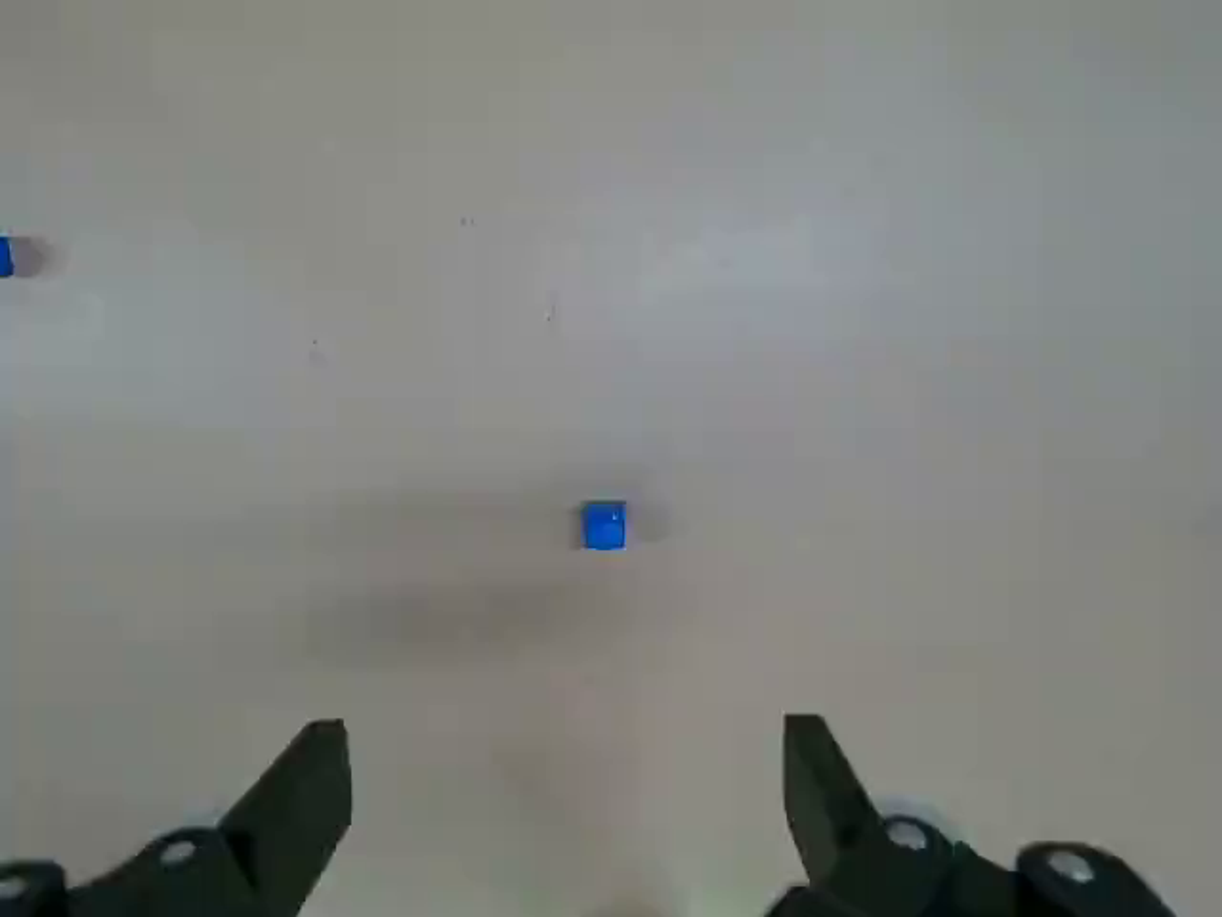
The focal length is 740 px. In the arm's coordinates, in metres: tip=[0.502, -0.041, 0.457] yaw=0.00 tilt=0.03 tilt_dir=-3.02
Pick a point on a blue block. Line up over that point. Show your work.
Blue block: at (604, 516)
Spot straight below the gripper: (619, 462)
Gap right in the image ≈ -0.011 m
Gap up in the image ≈ -0.040 m
Image right, in the arm's axes = (cos(yaw), sin(yaw)) = (cos(0.00), sin(0.00)) = (1.000, 0.000)
Image up, in the arm's axes = (-sin(yaw), cos(yaw)) = (0.000, 1.000)
Move = gap right × image right + gap up × image up = -0.011 × (1.000, 0.000) + (-0.040) × (0.000, 1.000) = (-0.011, -0.040) m
New position = tip + move = (0.502, -0.041) + (-0.011, -0.040) = (0.491, -0.081) m
Length of the move = √((-0.011)² + (-0.040)²) = 0.041 m
Lined up already (within 0.02 m)? 0.041 ≥ 0.02, so no
